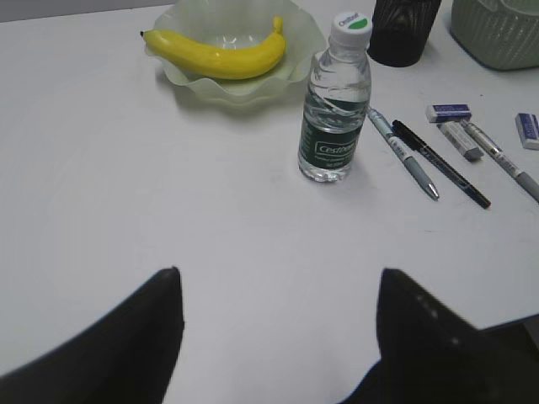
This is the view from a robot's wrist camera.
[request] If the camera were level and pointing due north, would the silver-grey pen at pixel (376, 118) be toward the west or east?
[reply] east
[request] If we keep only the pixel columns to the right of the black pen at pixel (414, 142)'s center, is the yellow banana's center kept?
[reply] no
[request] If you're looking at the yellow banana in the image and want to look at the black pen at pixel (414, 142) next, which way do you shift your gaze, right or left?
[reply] right
